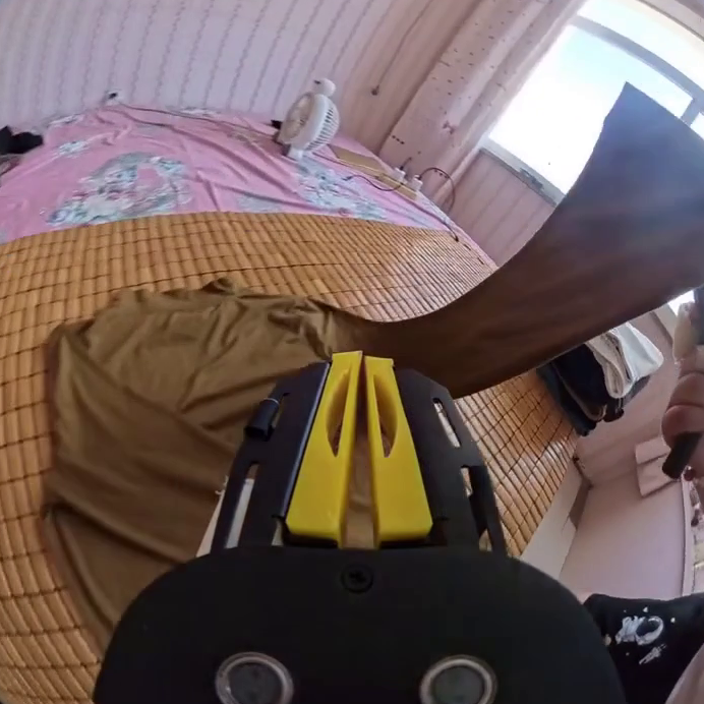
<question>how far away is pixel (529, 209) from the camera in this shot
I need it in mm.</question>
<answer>1569</answer>
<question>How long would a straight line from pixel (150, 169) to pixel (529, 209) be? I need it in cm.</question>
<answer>208.3</answer>
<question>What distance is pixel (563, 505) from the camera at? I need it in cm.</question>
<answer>146.5</answer>
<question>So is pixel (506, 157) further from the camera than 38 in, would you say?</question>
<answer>Yes.</answer>
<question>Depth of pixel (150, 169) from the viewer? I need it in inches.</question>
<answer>25.6</answer>
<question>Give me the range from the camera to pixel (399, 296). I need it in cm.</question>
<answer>74.0</answer>
